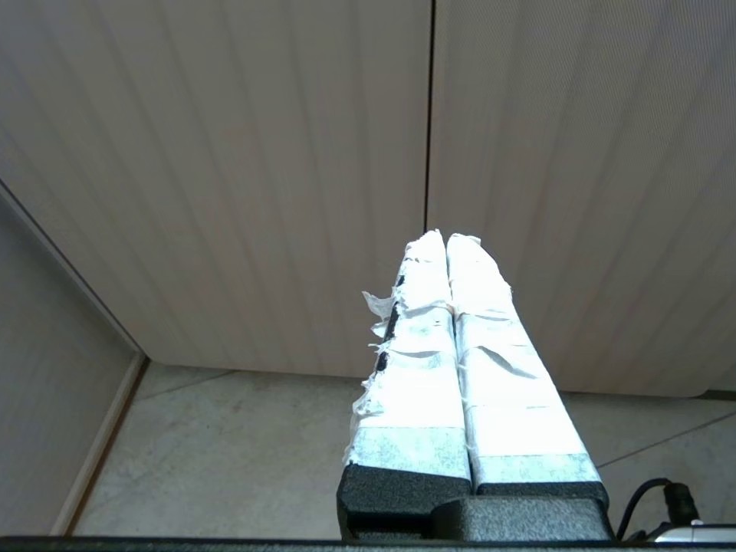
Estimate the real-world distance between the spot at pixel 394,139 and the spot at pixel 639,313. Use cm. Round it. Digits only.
36
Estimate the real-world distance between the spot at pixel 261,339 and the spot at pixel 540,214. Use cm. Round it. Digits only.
43
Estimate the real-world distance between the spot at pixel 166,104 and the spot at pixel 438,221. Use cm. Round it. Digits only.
26
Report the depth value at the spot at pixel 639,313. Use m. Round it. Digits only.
0.56
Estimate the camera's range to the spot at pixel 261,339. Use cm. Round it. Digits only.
72
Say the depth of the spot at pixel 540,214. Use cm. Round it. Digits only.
46
